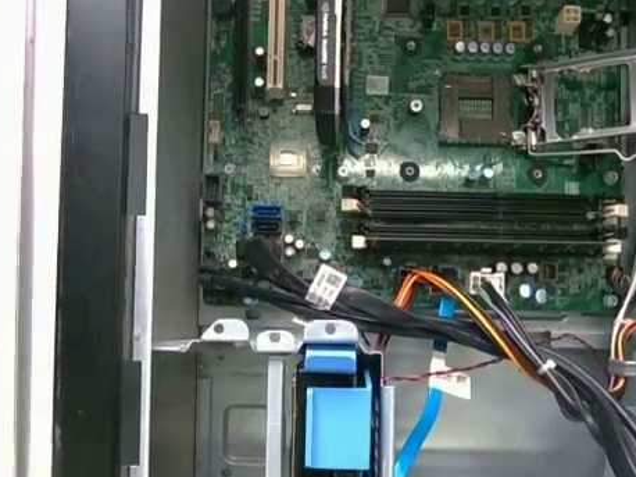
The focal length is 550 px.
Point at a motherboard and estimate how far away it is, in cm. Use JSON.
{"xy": [374, 109], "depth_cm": 32.3}
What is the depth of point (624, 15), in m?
0.321
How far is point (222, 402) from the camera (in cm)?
33.3
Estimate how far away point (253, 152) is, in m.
0.322
